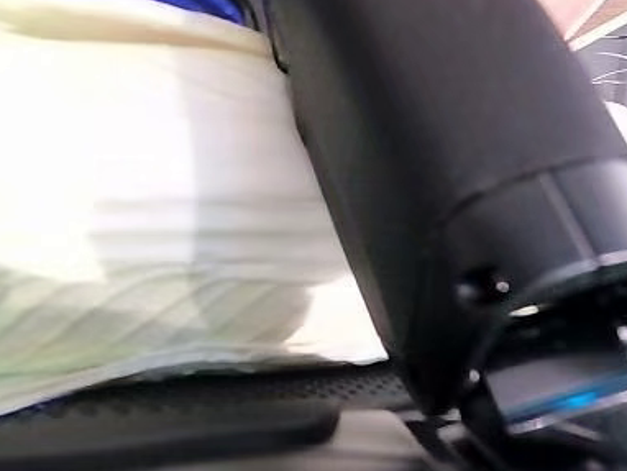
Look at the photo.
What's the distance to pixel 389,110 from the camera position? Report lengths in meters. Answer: 0.058 meters from the camera.
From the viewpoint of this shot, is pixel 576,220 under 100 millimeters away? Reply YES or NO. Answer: YES
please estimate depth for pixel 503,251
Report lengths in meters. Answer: I'd say 0.052 meters.
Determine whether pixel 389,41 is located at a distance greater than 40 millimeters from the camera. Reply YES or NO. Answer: YES
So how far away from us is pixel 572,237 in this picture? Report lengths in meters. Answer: Close to 0.051 meters.
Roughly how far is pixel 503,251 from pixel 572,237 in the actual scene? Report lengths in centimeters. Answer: It comes to 0.7 centimeters.
